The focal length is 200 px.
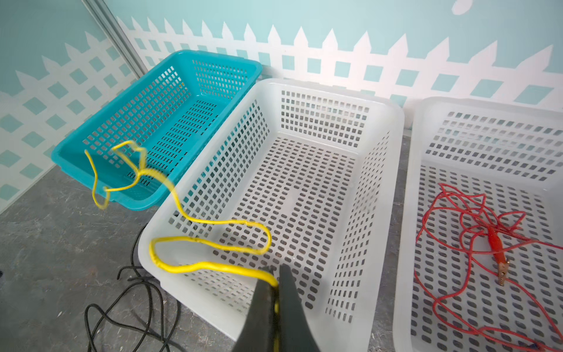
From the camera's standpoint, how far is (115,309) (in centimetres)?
29.7

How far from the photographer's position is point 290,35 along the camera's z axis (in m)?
0.401

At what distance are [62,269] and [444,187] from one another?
2.186 ft

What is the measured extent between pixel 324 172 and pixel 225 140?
18.8 cm

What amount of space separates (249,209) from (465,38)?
0.424 meters

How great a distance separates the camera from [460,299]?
254 mm

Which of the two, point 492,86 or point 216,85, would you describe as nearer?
point 492,86

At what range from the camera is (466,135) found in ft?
1.036

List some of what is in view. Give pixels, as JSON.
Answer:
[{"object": "red cable", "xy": [451, 213]}, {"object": "yellow cable", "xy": [213, 223]}]

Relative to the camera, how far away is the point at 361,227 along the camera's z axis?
0.253m

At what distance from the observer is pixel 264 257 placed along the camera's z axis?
30.4 cm

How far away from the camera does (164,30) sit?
52.2cm

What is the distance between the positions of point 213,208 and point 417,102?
0.432 m

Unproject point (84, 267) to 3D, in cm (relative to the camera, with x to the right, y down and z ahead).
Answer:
(-32.9, 16.0, 33.7)

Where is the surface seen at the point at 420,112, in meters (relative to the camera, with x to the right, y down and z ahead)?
(0.217, -0.079, 0.297)

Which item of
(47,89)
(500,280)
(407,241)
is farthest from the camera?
(47,89)

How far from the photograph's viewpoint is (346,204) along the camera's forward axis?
334mm

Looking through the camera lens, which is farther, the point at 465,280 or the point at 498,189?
the point at 498,189
